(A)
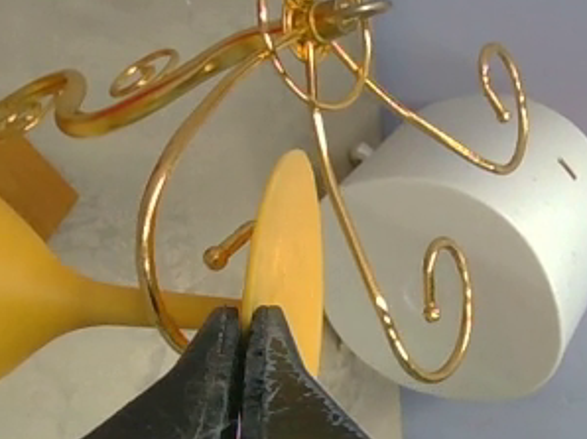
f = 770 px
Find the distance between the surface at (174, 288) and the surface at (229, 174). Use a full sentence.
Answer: The straight-line distance between the surface at (174, 288) and the surface at (229, 174) is 4.6in.
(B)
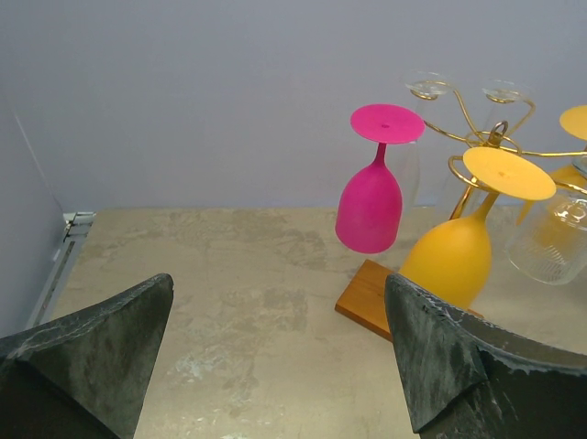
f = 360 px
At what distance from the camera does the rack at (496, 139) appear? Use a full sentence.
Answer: The camera is separated from the rack at (496, 139) by 14.6in.
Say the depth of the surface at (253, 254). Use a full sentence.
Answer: The z-distance from the camera to the surface at (253, 254) is 26.0in.
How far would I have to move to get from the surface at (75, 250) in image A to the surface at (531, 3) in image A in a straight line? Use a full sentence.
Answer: Measured point to point, the surface at (75, 250) in image A and the surface at (531, 3) in image A are 20.8in apart.
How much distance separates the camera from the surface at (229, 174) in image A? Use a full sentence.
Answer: In camera coordinates, the surface at (229, 174) in image A has a depth of 26.6in.
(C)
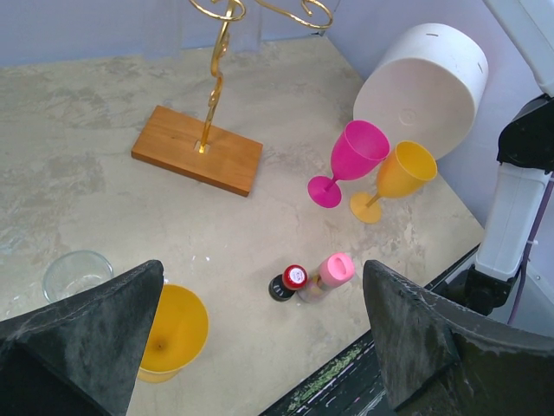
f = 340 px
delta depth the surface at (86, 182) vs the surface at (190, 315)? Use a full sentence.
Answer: Taking the surface at (190, 315) as the reference, the surface at (86, 182) is farther away by 6.9in.
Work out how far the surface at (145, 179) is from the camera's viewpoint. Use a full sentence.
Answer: The z-distance from the camera to the surface at (145, 179) is 22.4in.
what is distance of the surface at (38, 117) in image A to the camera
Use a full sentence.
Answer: Relative to the camera, the surface at (38, 117) in image A sits at a depth of 13.9in.
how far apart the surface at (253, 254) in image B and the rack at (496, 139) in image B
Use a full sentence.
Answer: The straight-line distance between the surface at (253, 254) in image B and the rack at (496, 139) in image B is 17.1in.
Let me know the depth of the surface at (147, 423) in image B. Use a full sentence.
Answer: The surface at (147, 423) in image B lies at roughly 17.3in from the camera.
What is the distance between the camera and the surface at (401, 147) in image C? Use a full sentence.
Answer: The surface at (401, 147) in image C is at a depth of 22.9in.
